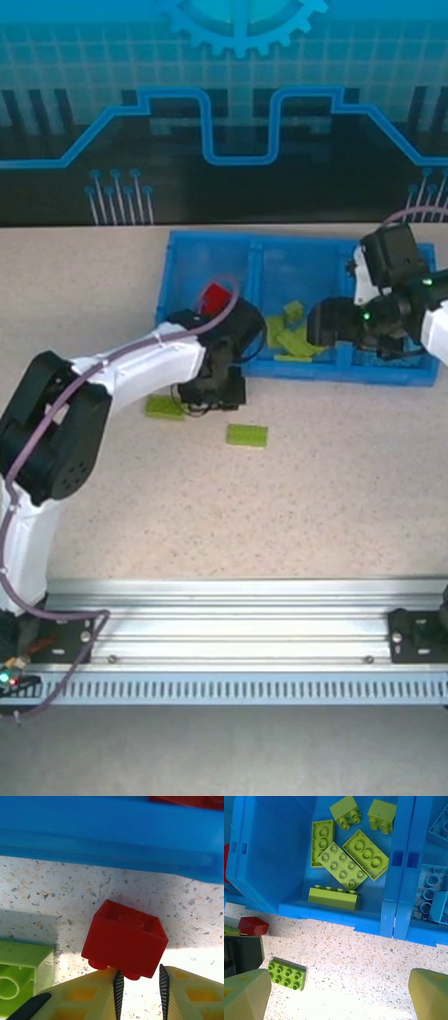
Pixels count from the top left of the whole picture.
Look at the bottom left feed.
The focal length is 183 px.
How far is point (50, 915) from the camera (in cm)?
10.1
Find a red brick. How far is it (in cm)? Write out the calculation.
Position in the image: (125, 943)
Edge pixels: (89, 929), (161, 955)
Apparent size = √((161 − 89)² + (955 − 929)²) = 77 px
Physical size ≈ 3.2 cm
Distance from the camera = focal length × physical size ÷ apparent size = 183 × 3.2 ÷ 77 = 7.6 cm
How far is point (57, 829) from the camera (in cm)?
3.8
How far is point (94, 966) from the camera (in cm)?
7.9
